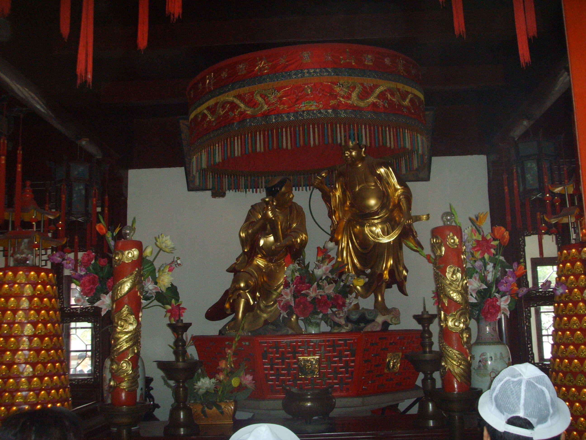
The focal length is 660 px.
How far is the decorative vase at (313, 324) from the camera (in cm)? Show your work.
Opposite edges: (302, 320), (321, 320)
Real size ~ 14.0 cm
Size in pixels = 321 - 302 = 19 px
Distance from the camera = focal length * real size / size in pixels = 660 * 14.0 / 19 = 486.3 cm
